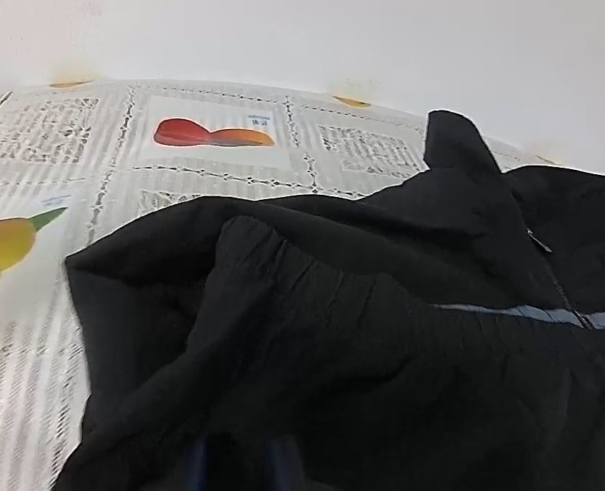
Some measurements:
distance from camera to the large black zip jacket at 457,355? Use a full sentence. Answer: From the viewpoint of this photo, the large black zip jacket at 457,355 is 16.5 centimetres away.
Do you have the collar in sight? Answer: yep
